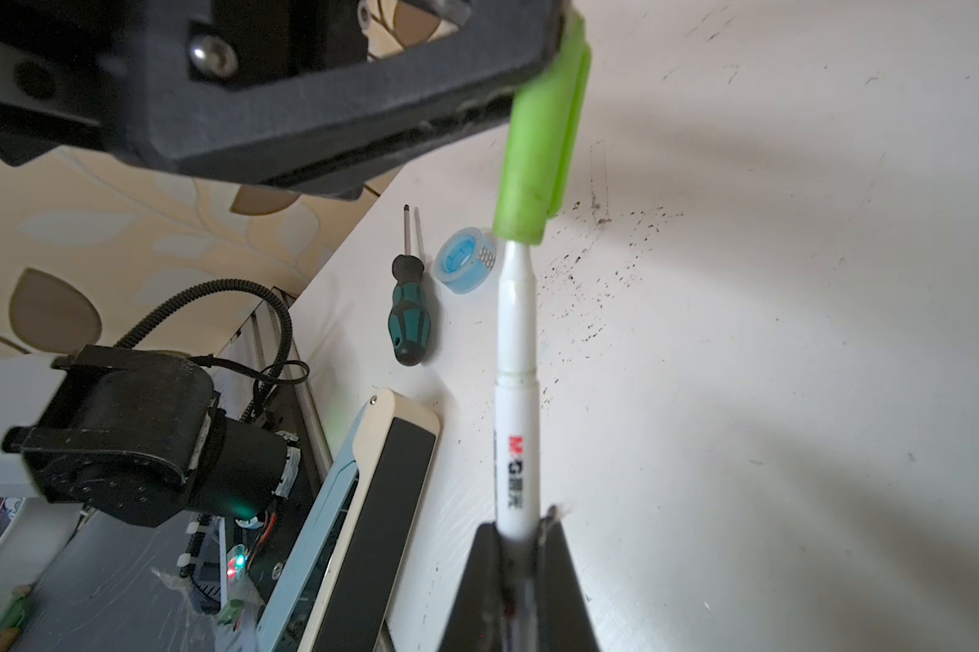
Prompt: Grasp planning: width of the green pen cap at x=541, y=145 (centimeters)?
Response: 1.4 centimeters

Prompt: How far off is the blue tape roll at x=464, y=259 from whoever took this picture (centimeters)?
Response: 35.2 centimeters

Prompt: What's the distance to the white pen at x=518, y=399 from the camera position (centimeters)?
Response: 8.3 centimeters

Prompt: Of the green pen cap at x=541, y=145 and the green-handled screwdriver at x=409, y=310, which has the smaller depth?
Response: the green pen cap

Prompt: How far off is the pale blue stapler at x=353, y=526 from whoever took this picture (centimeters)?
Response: 22.4 centimeters

